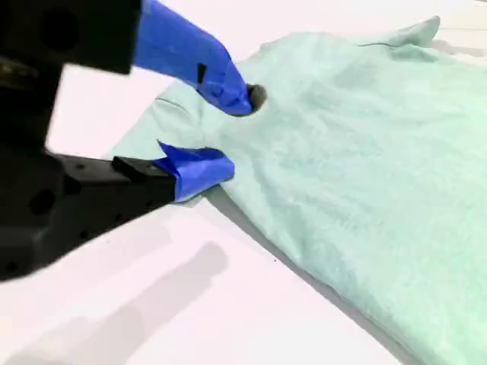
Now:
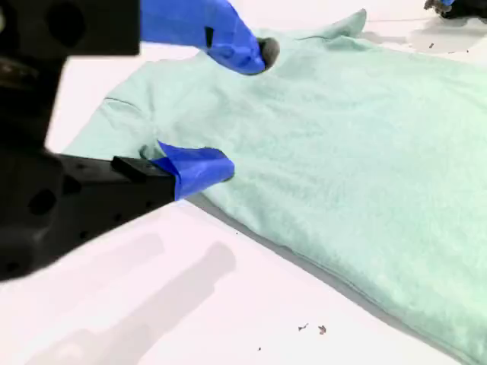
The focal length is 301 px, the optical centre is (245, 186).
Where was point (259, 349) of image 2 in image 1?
out of view
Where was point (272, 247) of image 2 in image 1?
[313, 282]
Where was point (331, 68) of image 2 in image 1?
[394, 79]
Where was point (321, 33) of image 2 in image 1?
[386, 39]
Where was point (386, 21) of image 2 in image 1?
[463, 29]
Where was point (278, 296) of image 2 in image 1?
[315, 344]
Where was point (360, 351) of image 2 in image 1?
out of view
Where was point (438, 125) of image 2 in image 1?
out of view
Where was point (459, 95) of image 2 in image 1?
out of view
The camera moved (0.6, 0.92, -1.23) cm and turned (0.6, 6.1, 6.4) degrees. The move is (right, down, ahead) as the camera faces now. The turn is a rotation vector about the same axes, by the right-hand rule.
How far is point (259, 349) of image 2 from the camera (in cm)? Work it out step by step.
Match in image 1: out of view, so can't triangulate
Estimated depth ≈ 10.0 cm
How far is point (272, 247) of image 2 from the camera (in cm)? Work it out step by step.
Match in image 1: (313, 282)
Lens distortion: small
Corrected for the turn = (313, 282) rotated by (-0.6, -6.1, -6.4) degrees = (290, 277)
Disparity in y = 277 - 247 = 30 px
Pixels from centre = 277 - 186 = 91 px
Depth = (focal length * move down - pixels from centre * move ahead) / disparity = (301 * 0.92 - 91 * (-1.23)) / 30 = (276.92 - (-111.93)) / 30 = 388.85 / 30 = 13.0 cm
